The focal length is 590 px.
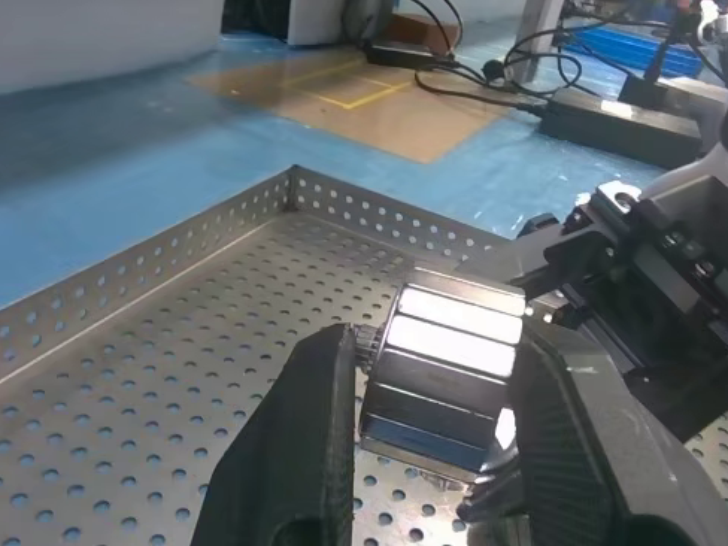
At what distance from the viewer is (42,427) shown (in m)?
0.266

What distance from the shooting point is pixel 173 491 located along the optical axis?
0.812 feet

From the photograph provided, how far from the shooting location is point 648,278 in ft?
0.539

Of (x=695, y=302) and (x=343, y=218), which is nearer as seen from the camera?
(x=695, y=302)

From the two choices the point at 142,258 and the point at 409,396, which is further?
the point at 142,258

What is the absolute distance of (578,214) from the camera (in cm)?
18.6

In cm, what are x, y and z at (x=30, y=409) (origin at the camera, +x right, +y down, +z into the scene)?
(-15.7, 6.5, 27.4)

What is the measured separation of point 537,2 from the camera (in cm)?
93.9

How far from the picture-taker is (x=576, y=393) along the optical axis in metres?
0.071

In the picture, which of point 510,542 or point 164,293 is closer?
point 510,542

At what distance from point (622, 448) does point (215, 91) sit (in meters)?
0.746

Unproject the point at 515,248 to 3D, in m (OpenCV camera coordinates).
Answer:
(0.049, -0.008, 0.186)

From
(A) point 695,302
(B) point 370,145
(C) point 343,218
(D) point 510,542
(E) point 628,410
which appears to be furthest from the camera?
(B) point 370,145

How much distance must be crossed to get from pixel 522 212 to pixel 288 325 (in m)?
0.293

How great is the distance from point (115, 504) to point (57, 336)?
0.114 m

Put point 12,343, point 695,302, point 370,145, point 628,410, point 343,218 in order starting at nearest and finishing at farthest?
1. point 628,410
2. point 695,302
3. point 12,343
4. point 343,218
5. point 370,145

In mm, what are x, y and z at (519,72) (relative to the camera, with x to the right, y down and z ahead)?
(273, -352, 1019)

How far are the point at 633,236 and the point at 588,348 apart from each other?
9.7cm

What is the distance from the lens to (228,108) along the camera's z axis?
686 mm

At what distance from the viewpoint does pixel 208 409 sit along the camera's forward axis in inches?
11.47

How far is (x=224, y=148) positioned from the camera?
0.583 meters

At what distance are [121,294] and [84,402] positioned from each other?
8.2 centimetres

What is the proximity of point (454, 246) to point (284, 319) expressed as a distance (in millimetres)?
148
